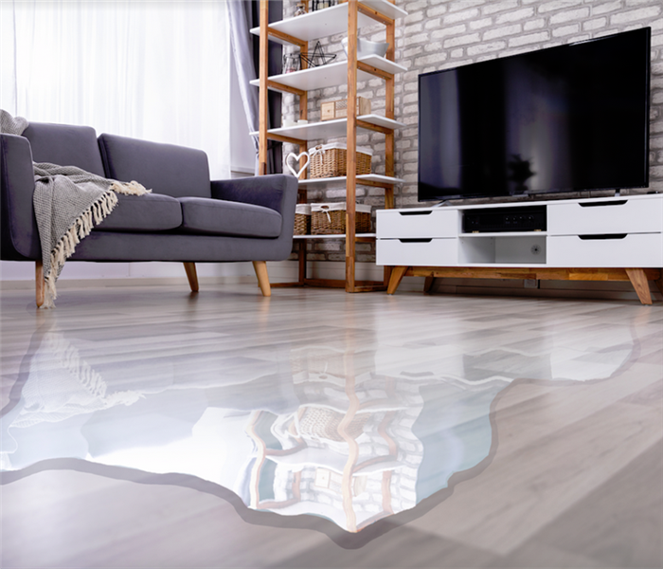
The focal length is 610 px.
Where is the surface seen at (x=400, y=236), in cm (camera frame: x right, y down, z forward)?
(38, -27, 343)

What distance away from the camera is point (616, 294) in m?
3.23

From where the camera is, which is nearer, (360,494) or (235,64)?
(360,494)

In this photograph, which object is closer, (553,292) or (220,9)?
(553,292)

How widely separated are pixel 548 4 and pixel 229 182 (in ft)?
6.78

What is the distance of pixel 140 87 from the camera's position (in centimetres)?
402

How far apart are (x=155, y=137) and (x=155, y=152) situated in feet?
2.70

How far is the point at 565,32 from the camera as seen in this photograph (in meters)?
3.41

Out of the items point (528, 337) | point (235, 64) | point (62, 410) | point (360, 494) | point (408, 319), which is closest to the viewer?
point (360, 494)

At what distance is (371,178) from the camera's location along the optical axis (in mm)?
3709

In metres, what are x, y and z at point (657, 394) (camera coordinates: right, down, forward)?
(0.48, 0.16, 0.90)

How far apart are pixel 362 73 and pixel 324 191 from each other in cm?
85

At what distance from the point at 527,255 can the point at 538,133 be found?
69 centimetres

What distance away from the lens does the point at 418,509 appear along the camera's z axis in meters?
0.49

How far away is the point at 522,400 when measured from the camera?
0.87 metres

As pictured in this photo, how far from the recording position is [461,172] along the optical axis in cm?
345

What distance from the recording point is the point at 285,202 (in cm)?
316

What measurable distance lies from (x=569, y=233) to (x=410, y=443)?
251 centimetres

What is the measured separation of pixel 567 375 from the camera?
1061 mm

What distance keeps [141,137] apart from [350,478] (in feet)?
12.7

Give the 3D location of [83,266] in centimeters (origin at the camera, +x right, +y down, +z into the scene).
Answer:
(-156, -12, 385)

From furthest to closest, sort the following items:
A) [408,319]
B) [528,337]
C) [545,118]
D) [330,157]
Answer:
[330,157], [545,118], [408,319], [528,337]

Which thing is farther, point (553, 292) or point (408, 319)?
point (553, 292)
